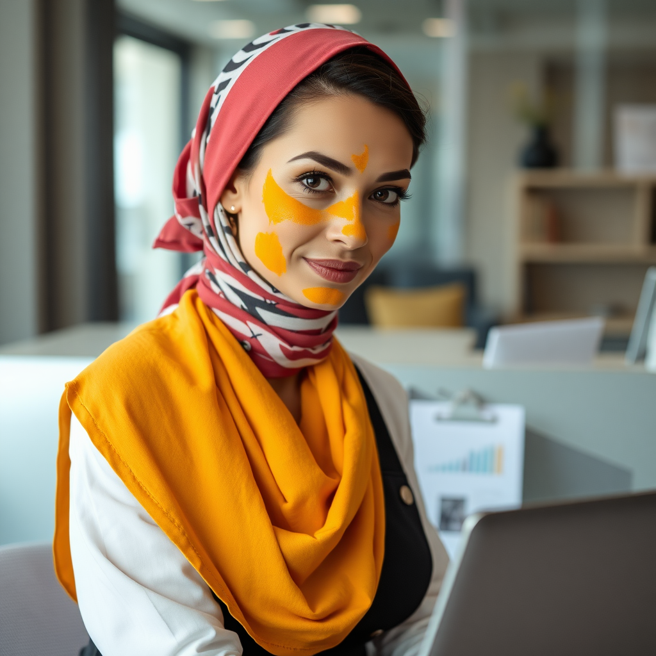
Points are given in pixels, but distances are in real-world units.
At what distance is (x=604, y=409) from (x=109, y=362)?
39.5 inches

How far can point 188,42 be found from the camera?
5.98 metres

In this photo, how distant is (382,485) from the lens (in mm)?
1045

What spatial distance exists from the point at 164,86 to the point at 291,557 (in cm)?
556

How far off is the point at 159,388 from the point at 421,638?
0.47 meters

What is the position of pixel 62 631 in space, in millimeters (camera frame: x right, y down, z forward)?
(-352, 402, 1021)

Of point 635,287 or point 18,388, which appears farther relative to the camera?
point 635,287

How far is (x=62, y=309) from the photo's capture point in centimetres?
347

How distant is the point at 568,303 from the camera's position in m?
5.76

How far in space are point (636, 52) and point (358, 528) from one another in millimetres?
5838

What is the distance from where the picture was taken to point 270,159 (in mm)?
877

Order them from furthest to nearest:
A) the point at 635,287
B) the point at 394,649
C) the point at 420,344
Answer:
the point at 635,287 > the point at 420,344 > the point at 394,649

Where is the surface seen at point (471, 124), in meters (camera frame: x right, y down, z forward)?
(1.11, -1.58, 5.96)

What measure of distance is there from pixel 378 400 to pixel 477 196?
16.8ft

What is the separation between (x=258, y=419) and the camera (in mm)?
918

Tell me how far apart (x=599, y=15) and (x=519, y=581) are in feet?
20.0

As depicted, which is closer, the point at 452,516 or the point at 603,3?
the point at 452,516

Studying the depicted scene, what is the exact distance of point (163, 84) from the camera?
19.2 feet

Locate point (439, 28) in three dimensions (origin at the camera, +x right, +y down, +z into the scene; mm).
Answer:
(862, -2310, 5941)

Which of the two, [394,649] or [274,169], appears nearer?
[274,169]

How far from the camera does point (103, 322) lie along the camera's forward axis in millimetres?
3578

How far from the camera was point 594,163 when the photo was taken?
595 cm

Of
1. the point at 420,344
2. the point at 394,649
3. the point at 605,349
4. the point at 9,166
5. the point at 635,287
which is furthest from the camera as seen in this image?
the point at 635,287
